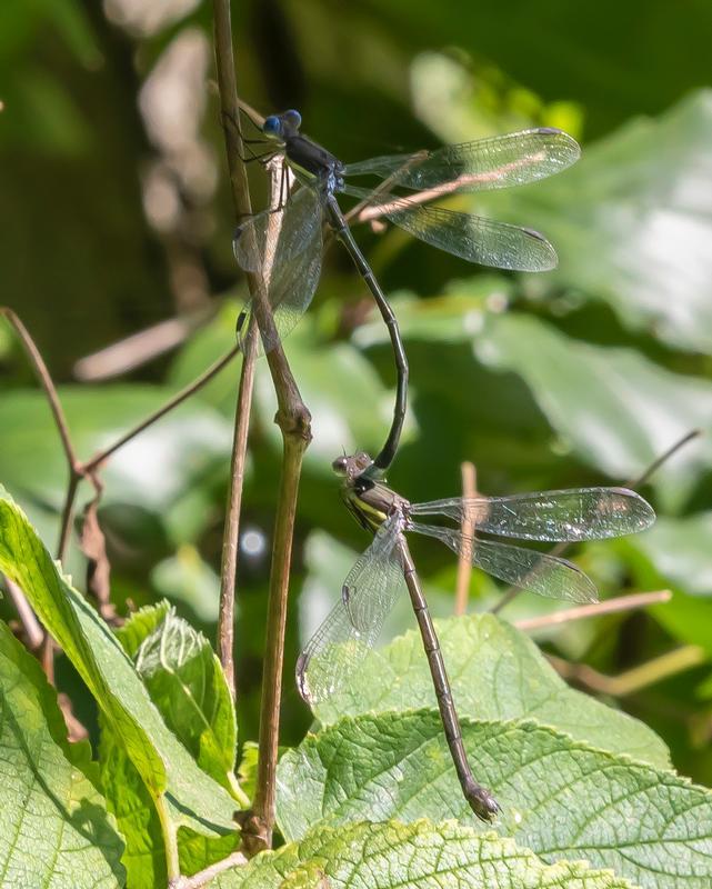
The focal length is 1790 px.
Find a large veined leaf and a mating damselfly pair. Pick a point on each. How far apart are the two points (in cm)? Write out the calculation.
Large veined leaf: pixel (488, 688), depth ≈ 23.2 cm
Mating damselfly pair: pixel (362, 472), depth ≈ 24.3 cm
Difference across the image ≈ 3.2 cm
Depth difference = 24.3 - 23.2 = 1.1 cm
Total distance = √(difference across the image² + depth difference²) = √(3.2² + 1.1²) = 3.4 cm
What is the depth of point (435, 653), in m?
0.23
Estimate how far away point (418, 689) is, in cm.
22.9
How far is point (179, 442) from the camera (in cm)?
34.6
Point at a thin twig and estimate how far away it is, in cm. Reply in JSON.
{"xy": [234, 510], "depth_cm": 21.2}
